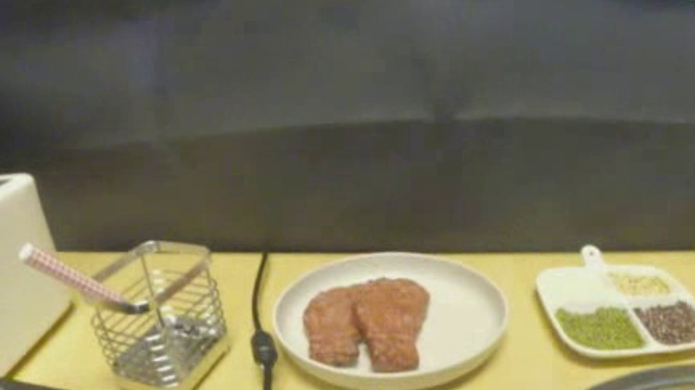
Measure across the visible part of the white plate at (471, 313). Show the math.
Actual size ≈ 21.8 cm
Opposite edges: (272, 322), (506, 322)
Size in the image = 506 − 272 = 234 px
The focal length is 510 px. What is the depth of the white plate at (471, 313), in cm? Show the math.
Distance from the camera = focal length × actual size ÷ size in the image = 510 × 21.8 ÷ 234 = 47.5 cm
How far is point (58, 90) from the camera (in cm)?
52.1
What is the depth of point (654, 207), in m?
0.609
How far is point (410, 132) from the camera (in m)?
0.568
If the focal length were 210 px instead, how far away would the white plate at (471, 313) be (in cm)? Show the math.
Distance from the camera = focal length × actual size ÷ size in the image = 210 × 21.8 ÷ 234 = 19.6 cm
